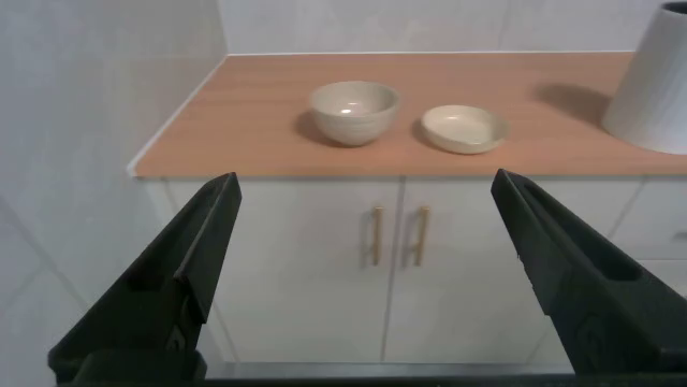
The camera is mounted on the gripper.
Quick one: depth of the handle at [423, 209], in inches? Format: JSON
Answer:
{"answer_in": 22.7}
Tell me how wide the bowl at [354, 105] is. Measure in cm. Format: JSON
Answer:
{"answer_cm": 12.2}
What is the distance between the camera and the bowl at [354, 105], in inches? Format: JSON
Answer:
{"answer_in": 24.0}
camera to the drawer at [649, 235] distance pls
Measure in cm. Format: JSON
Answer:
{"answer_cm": 63.5}
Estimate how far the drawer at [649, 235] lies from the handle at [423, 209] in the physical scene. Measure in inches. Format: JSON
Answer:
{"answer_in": 17.3}
